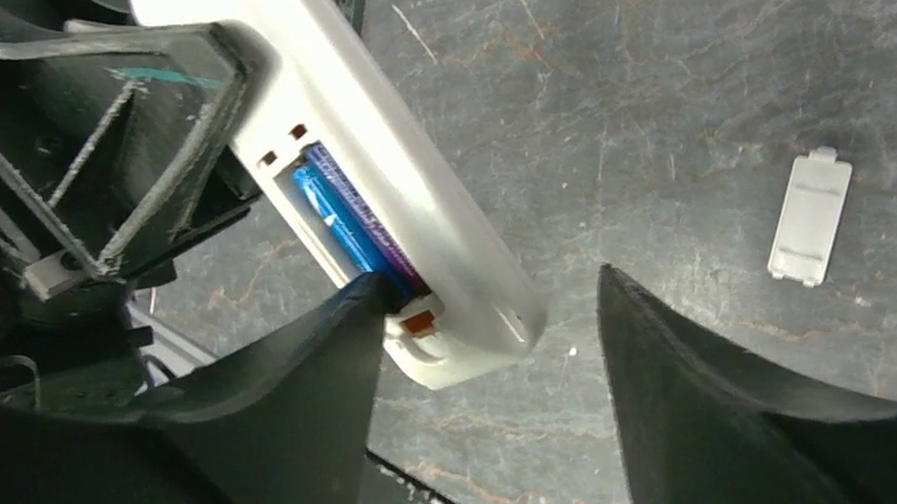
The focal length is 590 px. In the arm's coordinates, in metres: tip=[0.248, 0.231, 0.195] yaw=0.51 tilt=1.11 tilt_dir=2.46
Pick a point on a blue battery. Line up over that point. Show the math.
Blue battery: pixel (372, 262)
Going straight down, the gripper lands at: (489, 281)
Error right in the image ≈ -0.016 m
Error up in the image ≈ 0.004 m
Image right, in the arm's axes = (cos(yaw), sin(yaw)) = (cos(0.51), sin(0.51)) = (0.873, 0.488)
Image up, in the arm's axes = (-sin(yaw), cos(yaw)) = (-0.488, 0.873)
Move = error right * image right + error up * image up = -0.016 * (0.873, 0.488) + 0.004 * (-0.488, 0.873) = (-0.016, -0.004) m
Goal = tip + move = (0.248, 0.231) + (-0.016, -0.004) = (0.232, 0.227) m
Distance to move = sqrt((-0.016)^2 + (-0.004)^2) = 0.016 m
Already lined up (within 0.02 m)? 0.016 < 0.02, so yes
